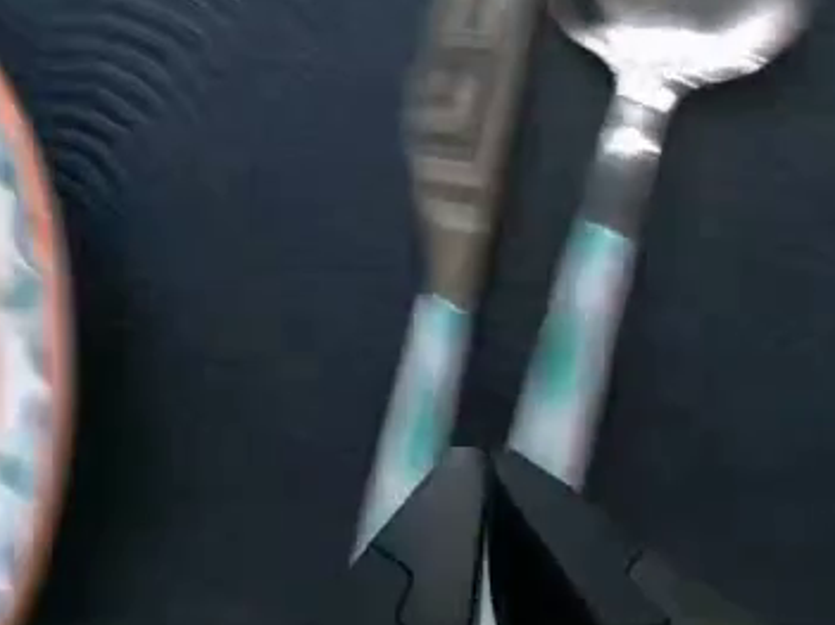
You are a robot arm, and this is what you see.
How far would the fingers have to move in a straight line to touch the spoon @ (683, 5) in centimetres? Return JSON.
=> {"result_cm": 9.2}
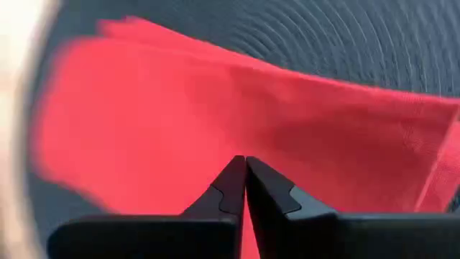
How far would the fingers have to move in a straight line to touch the cloth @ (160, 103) in centimetres? Return JSON.
=> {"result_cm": 9.2}
